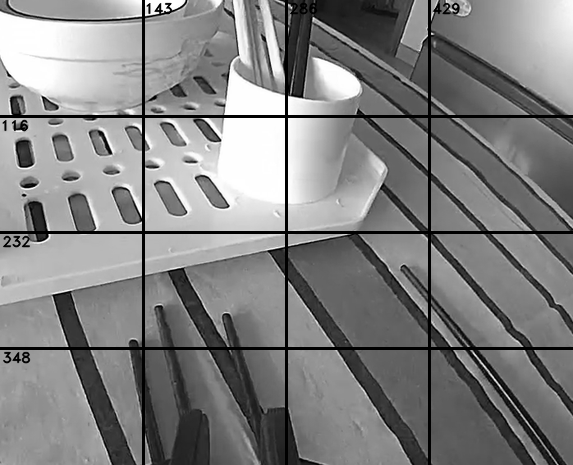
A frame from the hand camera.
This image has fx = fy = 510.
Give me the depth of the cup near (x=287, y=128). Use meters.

roughly 0.237 meters

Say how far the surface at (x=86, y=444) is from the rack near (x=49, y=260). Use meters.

roughly 0.084 meters

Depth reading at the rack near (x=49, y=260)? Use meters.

roughly 0.199 meters

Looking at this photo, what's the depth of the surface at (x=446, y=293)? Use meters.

roughly 0.261 meters

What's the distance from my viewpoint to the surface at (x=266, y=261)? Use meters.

roughly 0.244 meters

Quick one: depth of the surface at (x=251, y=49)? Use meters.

roughly 0.260 meters

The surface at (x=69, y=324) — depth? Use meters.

roughly 0.188 meters

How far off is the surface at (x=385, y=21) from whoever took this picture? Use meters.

roughly 3.556 meters

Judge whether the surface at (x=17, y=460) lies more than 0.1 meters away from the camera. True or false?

true

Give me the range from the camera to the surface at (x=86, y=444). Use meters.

roughly 0.153 meters

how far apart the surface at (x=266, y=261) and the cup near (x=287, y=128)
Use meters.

roughly 0.064 meters

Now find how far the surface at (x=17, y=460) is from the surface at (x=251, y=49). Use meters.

roughly 0.224 meters

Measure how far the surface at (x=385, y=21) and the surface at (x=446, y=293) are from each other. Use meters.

roughly 3.748 meters

